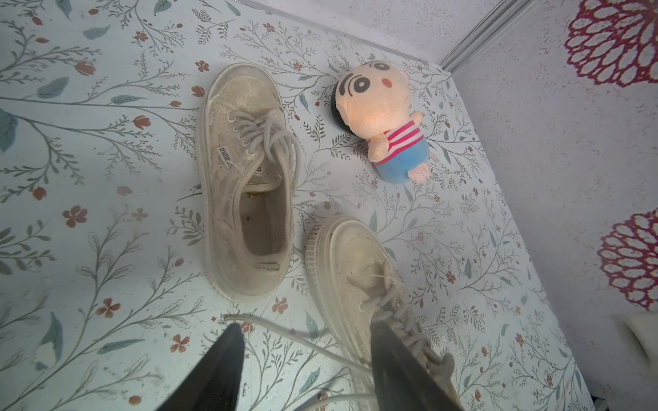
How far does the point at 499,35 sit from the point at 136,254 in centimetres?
78.0

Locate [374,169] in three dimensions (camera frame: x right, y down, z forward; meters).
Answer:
(0.095, -0.049, 0.356)

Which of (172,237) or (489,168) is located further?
(489,168)

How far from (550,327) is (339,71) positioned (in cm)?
57.0

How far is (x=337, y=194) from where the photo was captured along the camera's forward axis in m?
0.310

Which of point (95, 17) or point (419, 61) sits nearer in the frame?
point (95, 17)

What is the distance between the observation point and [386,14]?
480 millimetres

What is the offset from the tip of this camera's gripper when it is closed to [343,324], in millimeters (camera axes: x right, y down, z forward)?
(28, 55, 118)

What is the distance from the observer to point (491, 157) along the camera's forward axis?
1.823 ft

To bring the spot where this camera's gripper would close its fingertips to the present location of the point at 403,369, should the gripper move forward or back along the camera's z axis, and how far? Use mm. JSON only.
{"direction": "back", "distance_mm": 28}

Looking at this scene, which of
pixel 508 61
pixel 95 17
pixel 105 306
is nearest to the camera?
pixel 105 306

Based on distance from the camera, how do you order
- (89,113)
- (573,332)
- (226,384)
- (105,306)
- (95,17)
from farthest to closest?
(573,332)
(95,17)
(89,113)
(105,306)
(226,384)

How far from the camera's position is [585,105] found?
0.425 meters

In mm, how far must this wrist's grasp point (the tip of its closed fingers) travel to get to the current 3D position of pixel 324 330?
167

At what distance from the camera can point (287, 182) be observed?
200 millimetres

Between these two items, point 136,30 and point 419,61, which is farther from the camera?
point 419,61

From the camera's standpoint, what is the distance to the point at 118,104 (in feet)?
0.773

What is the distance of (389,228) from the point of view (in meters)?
0.330

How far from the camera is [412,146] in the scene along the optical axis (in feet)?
1.007

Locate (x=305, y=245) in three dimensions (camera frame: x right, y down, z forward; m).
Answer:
(-0.009, 0.046, 0.267)

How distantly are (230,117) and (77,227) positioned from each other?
0.156 m

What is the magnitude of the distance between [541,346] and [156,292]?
0.572 m

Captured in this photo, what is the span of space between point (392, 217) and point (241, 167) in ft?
0.770

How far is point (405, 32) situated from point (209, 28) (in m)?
0.435

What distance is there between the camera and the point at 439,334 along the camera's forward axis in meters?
0.306

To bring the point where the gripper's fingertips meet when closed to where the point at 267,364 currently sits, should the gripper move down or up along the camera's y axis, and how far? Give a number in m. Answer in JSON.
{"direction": "down", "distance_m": 0.090}

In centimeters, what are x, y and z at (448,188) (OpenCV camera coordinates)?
(24.7, -2.4, 42.0)
